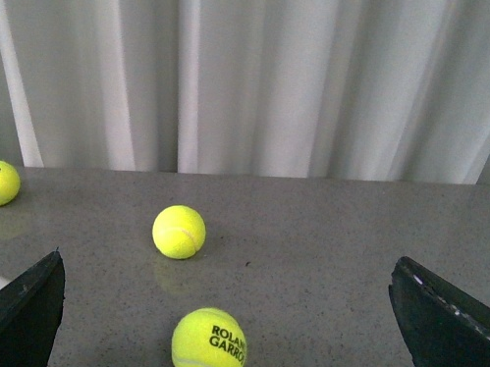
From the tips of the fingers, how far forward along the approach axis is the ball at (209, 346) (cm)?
approximately 14.0 centimetres
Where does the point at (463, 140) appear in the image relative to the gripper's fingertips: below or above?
above
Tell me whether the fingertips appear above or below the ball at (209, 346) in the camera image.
above
